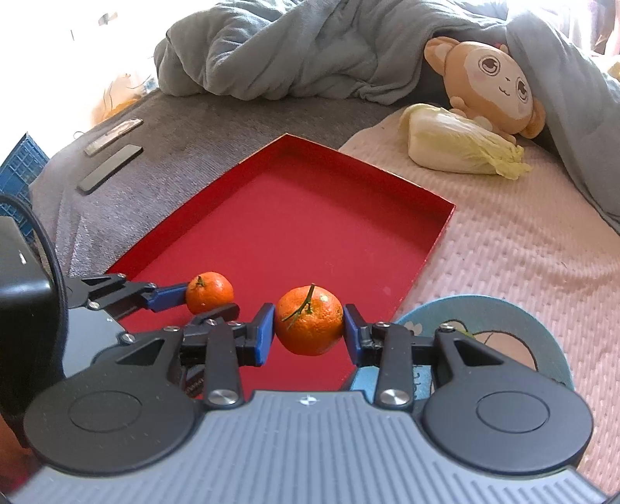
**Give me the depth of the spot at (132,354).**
Approximately 7.0 centimeters

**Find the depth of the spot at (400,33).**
Approximately 40.6 centimeters

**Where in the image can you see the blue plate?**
(515,322)

